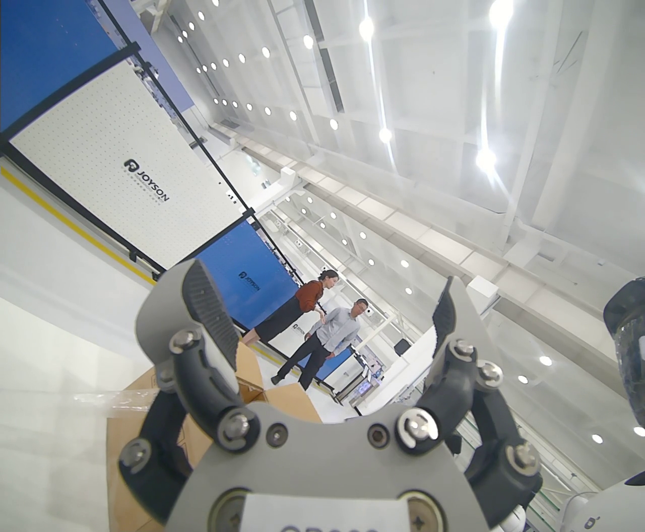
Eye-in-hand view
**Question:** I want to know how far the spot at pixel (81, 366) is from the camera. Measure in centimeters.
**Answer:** 41.7

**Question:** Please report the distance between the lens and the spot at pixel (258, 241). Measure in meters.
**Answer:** 2.821

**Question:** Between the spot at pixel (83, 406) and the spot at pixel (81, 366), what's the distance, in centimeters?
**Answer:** 8.2

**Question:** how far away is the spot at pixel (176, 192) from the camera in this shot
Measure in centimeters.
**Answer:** 208.1

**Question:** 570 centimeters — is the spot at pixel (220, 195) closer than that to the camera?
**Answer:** yes

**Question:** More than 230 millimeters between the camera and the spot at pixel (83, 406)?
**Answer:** yes

